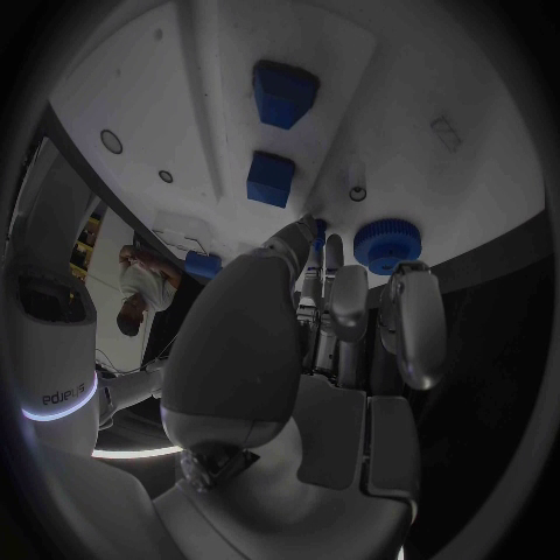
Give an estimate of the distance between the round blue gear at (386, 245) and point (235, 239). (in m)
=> 0.166 metres
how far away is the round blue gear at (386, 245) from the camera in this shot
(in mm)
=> 113 millimetres
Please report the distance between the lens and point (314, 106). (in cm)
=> 4.8 centimetres
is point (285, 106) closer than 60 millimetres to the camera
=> yes
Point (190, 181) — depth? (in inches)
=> 3.8 inches
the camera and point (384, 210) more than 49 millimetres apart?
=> yes
